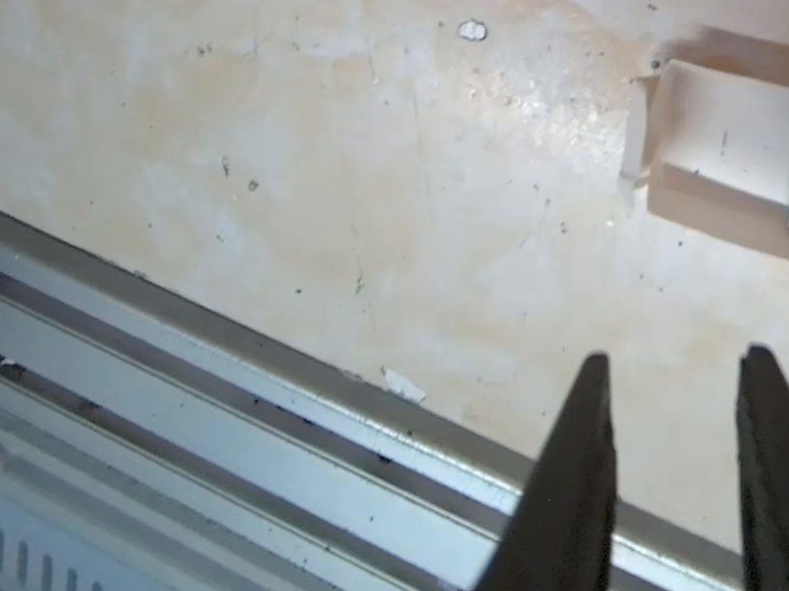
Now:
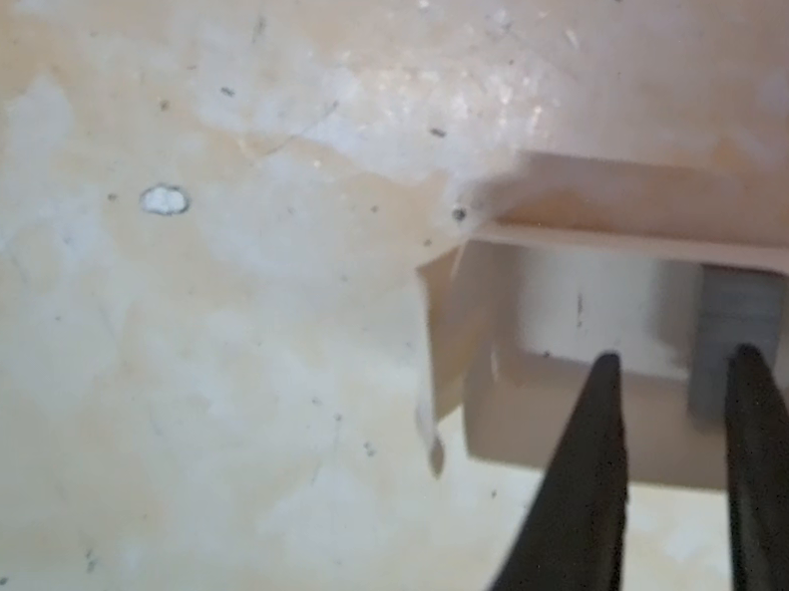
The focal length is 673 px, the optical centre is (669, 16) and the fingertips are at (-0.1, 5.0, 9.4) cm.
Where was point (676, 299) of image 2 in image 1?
out of view
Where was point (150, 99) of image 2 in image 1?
out of view
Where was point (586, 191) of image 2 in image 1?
[742, 58]
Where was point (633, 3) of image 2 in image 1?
out of view
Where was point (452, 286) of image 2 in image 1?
[659, 93]
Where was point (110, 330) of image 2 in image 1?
[415, 115]
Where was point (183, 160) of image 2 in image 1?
[490, 6]
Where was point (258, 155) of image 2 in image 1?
[537, 8]
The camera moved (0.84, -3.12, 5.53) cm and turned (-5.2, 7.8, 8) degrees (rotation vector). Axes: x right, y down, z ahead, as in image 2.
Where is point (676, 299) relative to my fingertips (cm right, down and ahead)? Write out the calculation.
In image 1: out of view, so can't triangulate
Estimated depth ≈ 10.5 cm
Right of the camera ≈ 0.1 cm
Down from the camera ≈ 4.1 cm
From the fingertips = (right, down, depth) − fingertips = (0.1, 4.1, 10.5) − (-0.1, 5.0, 9.4) = (0.2, -0.9, 1.1) cm
Between the fingers? maybe
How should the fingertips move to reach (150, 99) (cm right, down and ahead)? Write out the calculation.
In image 1: out of view, so can't triangulate
Estimated depth ≈ 10.5 cm
Right of the camera = (x − centre x) × depth / focal length = (150 − 669) × 10.5 / 673 = -8.1 cm
Down from the camera = (y − centre y) × depth / focal length = (99 − 16) × 10.5 / 673 = 1.3 cm
From the fingertips = (right, down, depth) − fingertips = (-8.1, 1.3, 10.5) − (-0.1, 5.0, 9.4) = (-8.0, -3.7, 1.1) cm
Between the fingers? no
